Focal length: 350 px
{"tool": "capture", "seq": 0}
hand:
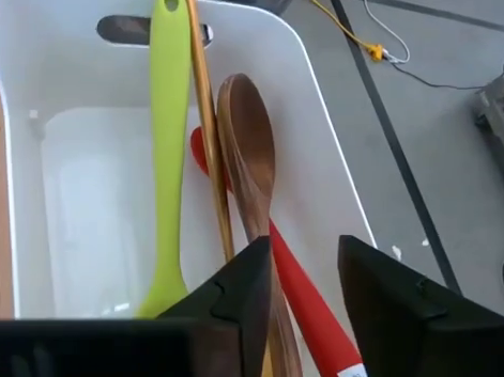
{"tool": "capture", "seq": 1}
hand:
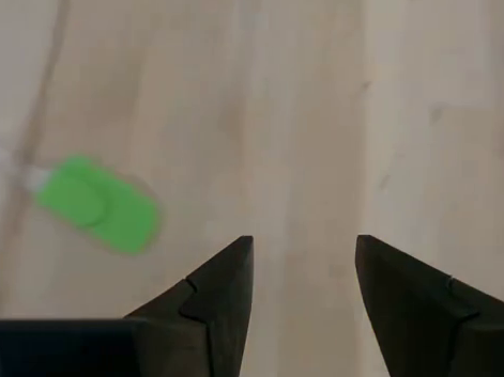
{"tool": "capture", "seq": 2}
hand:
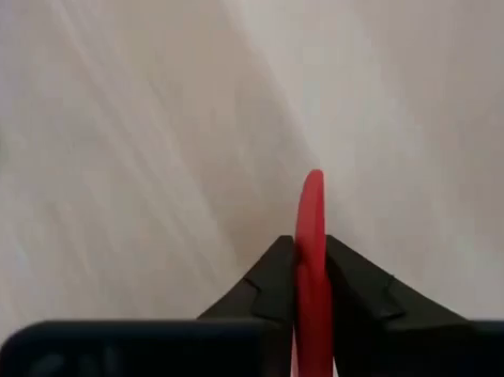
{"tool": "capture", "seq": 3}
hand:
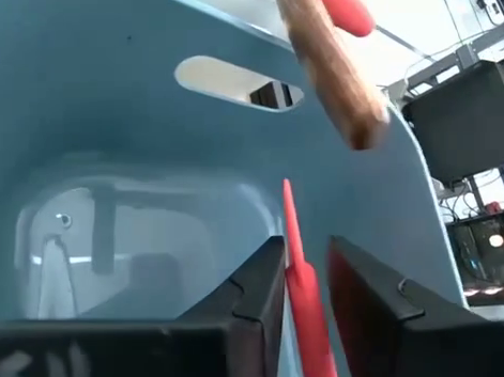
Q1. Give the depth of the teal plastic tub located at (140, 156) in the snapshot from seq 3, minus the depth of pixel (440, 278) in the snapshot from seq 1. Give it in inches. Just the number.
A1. 2.5

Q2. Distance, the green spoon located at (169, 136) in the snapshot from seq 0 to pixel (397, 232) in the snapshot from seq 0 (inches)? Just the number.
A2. 55.0

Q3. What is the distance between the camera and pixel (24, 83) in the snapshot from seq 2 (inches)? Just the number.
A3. 6.1

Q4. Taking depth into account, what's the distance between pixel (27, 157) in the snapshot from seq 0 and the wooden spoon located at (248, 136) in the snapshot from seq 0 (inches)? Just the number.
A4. 4.1

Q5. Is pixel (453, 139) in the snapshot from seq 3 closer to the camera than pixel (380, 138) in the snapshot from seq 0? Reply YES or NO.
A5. NO

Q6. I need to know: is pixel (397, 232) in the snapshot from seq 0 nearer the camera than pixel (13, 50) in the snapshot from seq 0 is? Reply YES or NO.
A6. NO

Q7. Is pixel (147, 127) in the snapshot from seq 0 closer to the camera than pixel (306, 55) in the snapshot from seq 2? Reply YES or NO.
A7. NO

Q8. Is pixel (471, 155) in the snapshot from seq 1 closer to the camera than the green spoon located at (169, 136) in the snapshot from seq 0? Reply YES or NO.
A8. NO

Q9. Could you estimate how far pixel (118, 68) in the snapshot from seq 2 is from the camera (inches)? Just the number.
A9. 6.0

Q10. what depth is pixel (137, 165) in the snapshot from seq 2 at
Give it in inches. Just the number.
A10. 5.8

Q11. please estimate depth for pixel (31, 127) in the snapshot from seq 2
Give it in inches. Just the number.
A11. 6.0

